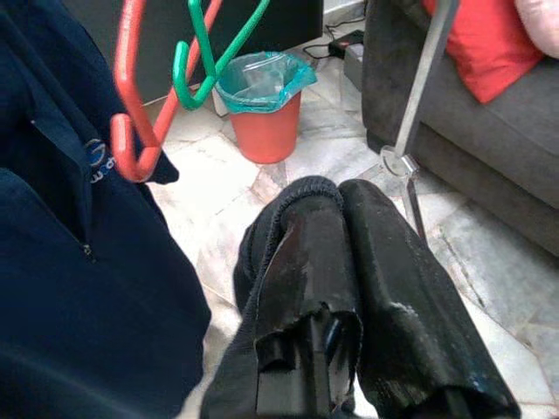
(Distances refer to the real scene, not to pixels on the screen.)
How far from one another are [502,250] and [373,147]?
458 millimetres

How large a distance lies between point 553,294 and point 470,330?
1.032m

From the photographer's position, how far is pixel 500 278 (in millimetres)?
884

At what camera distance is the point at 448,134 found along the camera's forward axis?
769 millimetres

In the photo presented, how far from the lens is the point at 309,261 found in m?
0.061

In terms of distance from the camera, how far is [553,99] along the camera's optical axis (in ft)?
2.067

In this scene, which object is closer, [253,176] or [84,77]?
[84,77]

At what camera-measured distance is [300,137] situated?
125.0 centimetres

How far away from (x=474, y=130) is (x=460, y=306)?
77.7cm

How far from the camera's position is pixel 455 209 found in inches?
40.16

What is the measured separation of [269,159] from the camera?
1.116m

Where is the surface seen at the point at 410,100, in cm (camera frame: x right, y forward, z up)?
(20.4, 54.2, 16.5)

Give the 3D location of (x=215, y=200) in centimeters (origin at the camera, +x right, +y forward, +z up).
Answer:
(-19.2, 107.7, 2.3)

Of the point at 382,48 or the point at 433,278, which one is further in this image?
the point at 382,48

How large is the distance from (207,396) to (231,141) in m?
1.207

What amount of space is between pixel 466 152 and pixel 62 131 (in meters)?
0.749

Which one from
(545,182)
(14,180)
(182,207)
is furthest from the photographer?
(182,207)

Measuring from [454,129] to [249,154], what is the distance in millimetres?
603

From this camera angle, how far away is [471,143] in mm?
737

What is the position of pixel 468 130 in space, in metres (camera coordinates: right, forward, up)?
(0.395, 0.733, 0.162)

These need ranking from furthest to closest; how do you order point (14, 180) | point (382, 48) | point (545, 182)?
point (382, 48), point (545, 182), point (14, 180)

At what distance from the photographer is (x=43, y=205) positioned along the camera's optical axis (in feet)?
0.979

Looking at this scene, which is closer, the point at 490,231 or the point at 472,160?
the point at 472,160
